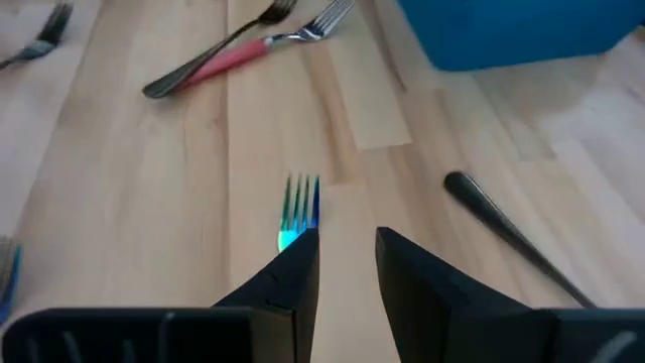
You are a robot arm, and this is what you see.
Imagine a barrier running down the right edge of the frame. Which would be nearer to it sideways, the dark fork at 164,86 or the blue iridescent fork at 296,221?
The blue iridescent fork.
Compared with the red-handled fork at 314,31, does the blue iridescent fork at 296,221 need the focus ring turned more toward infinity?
No.
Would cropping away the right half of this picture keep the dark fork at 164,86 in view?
Yes.
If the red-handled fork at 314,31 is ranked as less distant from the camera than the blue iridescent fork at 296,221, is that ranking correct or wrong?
Wrong.
